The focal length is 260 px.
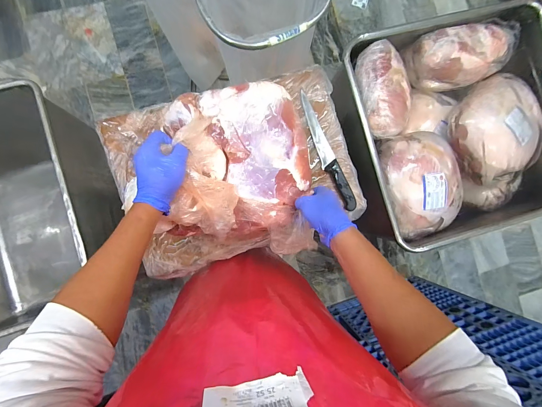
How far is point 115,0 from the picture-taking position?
4.225 ft

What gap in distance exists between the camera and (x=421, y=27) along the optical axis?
774 mm

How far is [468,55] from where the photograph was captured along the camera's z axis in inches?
30.54

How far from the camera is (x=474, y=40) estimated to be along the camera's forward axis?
0.762 meters

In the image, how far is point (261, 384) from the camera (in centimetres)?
22.2

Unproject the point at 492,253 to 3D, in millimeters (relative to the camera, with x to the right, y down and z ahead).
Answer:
(1245, 281, 1471)

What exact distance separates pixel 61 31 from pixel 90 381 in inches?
63.58

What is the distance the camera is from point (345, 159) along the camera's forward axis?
2.230 feet

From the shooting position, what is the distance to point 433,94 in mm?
854

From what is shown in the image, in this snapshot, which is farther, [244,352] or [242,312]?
[242,312]

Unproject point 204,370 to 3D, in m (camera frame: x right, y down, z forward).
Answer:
(-0.062, 0.156, 0.244)

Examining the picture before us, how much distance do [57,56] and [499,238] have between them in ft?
8.246

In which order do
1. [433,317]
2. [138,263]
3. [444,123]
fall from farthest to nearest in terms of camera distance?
[444,123], [138,263], [433,317]

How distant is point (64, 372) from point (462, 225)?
978mm

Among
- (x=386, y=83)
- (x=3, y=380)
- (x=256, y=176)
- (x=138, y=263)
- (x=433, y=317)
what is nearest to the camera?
(x=3, y=380)

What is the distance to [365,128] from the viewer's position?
75.1 cm

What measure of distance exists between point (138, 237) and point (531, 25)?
1251 mm

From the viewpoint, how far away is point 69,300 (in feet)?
1.004

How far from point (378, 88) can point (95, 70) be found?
1331mm

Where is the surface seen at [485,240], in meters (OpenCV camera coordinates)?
(1.201, 0.207, 1.461)

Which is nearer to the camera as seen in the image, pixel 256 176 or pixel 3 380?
pixel 3 380

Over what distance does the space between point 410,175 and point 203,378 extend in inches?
29.03

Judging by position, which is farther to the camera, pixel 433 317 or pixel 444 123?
pixel 444 123
